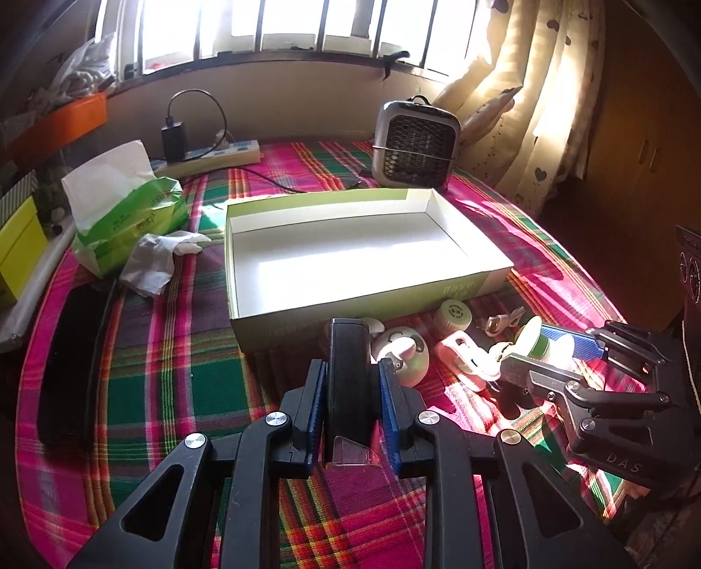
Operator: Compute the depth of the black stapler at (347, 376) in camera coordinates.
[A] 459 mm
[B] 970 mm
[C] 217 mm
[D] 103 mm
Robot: [D]
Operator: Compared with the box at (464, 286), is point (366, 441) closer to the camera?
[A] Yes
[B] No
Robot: [A]
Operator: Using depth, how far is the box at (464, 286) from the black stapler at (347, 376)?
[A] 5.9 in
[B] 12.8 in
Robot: [A]
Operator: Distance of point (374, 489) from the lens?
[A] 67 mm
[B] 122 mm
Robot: [B]
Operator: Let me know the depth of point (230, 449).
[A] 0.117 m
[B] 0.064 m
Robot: [B]
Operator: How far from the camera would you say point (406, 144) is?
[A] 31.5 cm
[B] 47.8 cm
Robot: [A]
